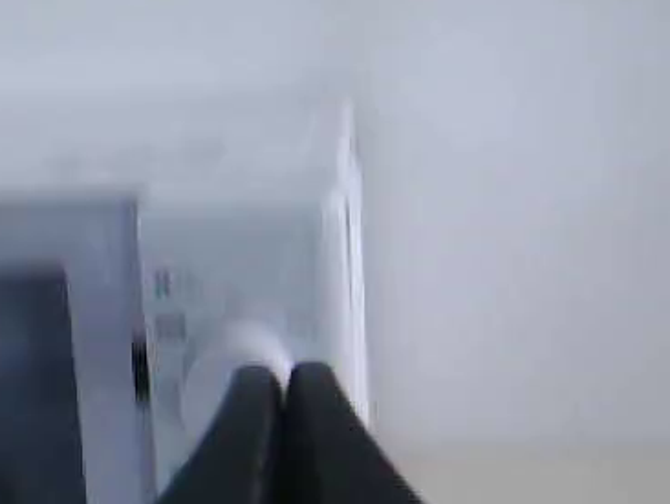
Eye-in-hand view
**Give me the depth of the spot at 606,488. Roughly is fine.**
Estimated at 59 centimeters.

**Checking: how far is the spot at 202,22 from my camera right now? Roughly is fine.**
Somewhere near 52 centimeters.

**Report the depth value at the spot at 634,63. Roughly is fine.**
It's 52 centimeters away.

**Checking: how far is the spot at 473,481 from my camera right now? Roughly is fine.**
Approximately 60 centimeters.

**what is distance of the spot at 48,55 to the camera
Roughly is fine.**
Its depth is about 53 centimeters.

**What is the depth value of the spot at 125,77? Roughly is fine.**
The camera is 53 centimeters from the spot at 125,77.

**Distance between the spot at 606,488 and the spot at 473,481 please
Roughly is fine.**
Straight line: 8 centimeters.

